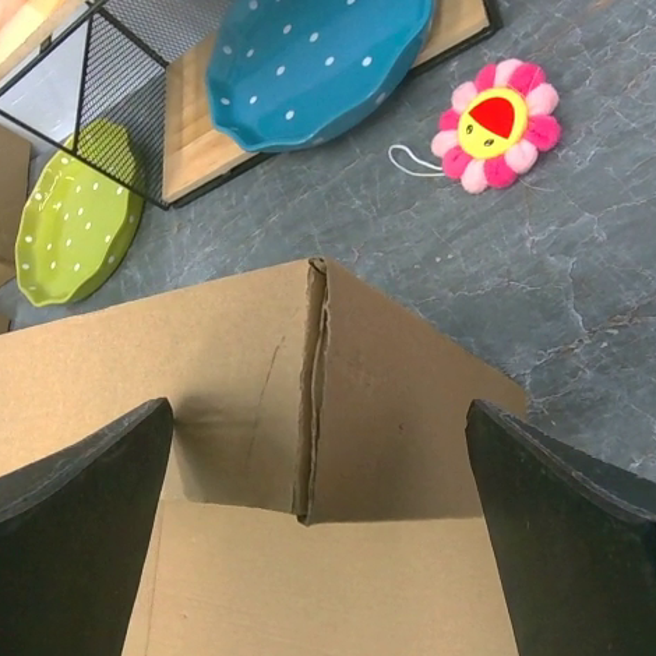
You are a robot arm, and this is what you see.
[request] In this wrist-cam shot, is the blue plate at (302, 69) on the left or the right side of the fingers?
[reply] Left.
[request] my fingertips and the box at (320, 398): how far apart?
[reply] About 19 millimetres.
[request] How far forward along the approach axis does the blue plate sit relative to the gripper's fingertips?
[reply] About 316 millimetres.
